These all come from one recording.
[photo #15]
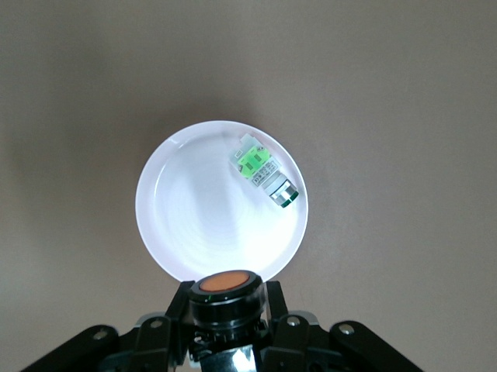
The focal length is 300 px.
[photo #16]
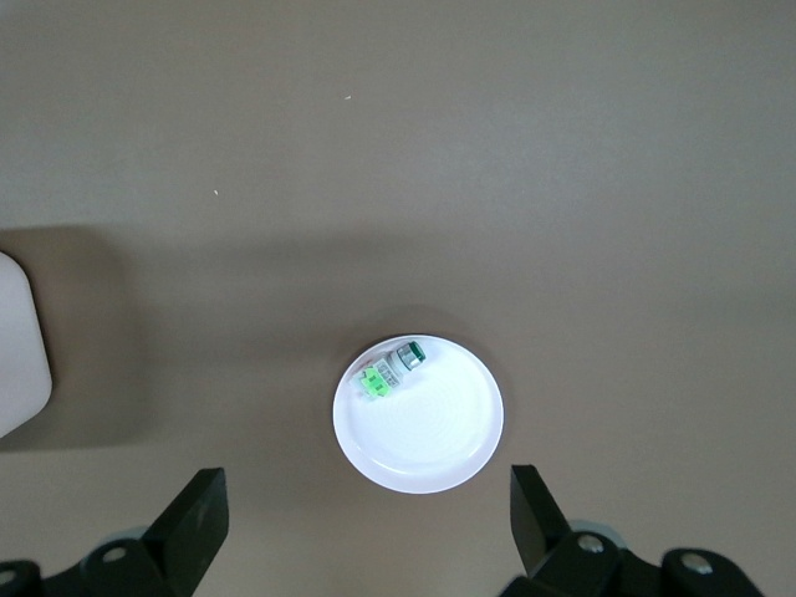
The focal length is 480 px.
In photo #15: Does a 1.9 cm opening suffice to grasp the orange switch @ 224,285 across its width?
nope
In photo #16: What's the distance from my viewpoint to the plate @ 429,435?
54.0 cm
